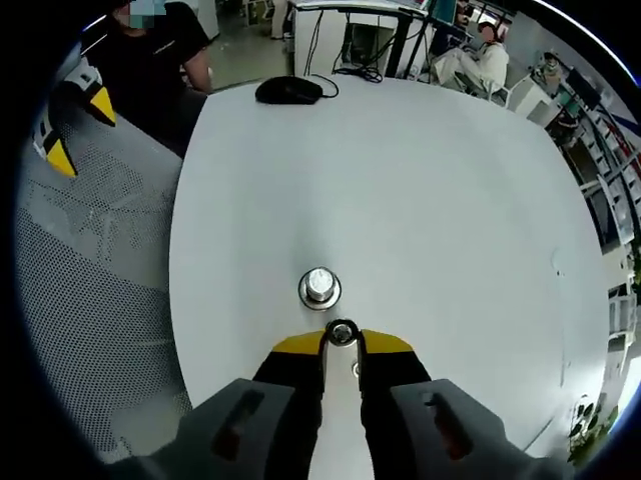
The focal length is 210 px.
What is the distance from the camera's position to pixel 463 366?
0.173 metres

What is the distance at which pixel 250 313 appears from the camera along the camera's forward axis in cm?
18.1

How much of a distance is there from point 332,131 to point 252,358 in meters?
0.293

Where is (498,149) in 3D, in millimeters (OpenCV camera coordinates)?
(345, -189, 311)

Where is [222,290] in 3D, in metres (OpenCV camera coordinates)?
(-0.109, 0.050, 0.186)

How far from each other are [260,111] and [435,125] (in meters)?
0.297

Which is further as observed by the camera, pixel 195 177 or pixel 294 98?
pixel 294 98

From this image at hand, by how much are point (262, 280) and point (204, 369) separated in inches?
4.63

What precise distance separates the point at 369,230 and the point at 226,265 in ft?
0.498

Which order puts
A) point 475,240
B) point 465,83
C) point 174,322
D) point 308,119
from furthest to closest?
point 465,83 → point 308,119 → point 475,240 → point 174,322

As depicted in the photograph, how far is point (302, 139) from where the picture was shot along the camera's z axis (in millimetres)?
260

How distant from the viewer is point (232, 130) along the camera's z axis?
0.263 metres

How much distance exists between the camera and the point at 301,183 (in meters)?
0.234

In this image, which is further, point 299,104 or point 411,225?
point 299,104

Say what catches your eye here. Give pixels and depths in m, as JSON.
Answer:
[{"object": "small washer", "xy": [342, 332], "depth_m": 0.121}, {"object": "stud", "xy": [319, 287], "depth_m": 0.128}]

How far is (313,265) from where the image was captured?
20.3cm

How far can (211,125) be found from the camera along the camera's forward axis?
26.8cm

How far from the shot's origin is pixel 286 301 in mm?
189
